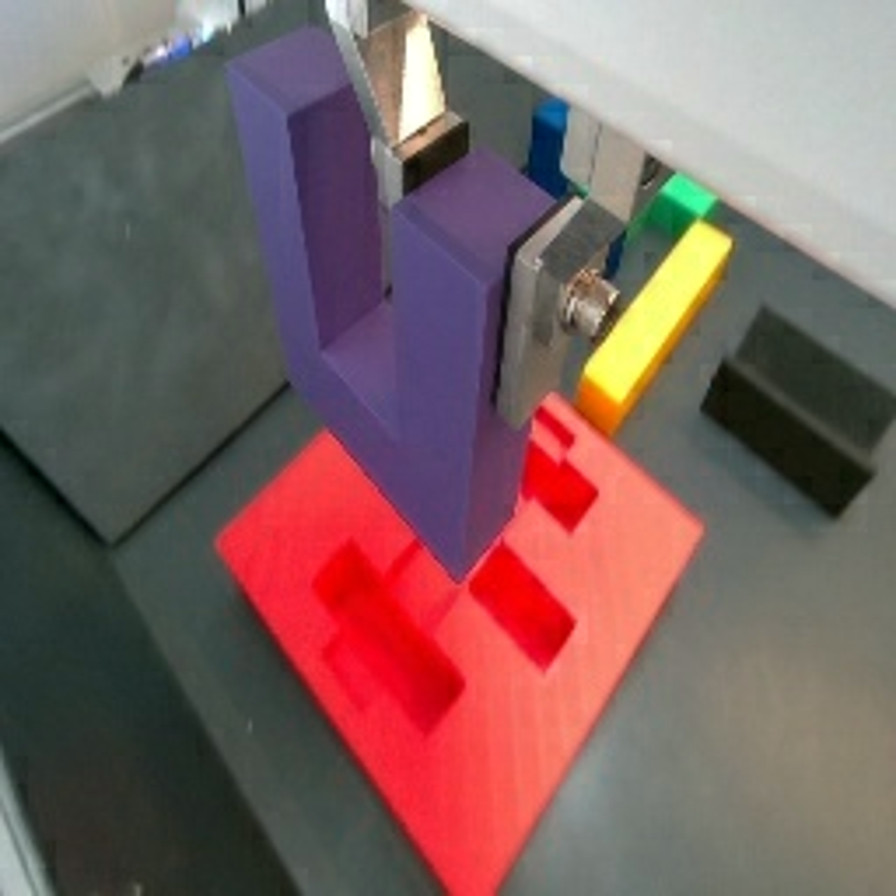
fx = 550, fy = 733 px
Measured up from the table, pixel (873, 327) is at 0.0 in.
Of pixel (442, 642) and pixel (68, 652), pixel (442, 642) is lower.
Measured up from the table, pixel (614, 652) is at 2.1 in.
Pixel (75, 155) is 5.8 in above the table.
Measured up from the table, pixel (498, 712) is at 2.1 in.
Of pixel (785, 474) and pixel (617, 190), pixel (617, 190) is higher.
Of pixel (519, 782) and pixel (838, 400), pixel (838, 400) is lower.
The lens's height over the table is 14.6 in.
